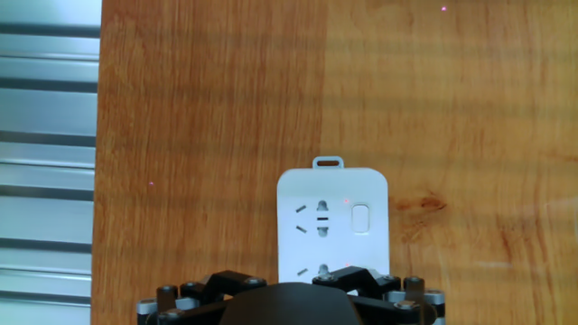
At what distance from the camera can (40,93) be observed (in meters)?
0.30

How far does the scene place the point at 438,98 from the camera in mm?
293

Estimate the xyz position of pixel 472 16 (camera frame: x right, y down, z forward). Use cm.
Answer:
(12.8, -10.7, 29.0)

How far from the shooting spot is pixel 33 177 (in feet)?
1.00

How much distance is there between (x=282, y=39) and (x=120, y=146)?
141 millimetres

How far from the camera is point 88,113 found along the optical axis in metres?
0.30

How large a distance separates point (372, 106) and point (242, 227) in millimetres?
129

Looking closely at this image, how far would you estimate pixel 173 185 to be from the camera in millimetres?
300

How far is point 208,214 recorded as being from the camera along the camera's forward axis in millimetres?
300

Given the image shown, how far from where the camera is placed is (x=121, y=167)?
0.30 m

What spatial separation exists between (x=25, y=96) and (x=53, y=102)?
0.072ft

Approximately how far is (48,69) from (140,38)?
0.07 metres

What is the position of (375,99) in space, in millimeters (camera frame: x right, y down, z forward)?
(60, -49, 294)

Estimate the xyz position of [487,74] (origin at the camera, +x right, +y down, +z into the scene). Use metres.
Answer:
(0.139, -0.067, 0.292)

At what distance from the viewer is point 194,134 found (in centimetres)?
29.8

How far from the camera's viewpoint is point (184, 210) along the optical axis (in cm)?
30.0

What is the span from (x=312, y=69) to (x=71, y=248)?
0.22 m

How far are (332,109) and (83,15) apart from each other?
0.19 m
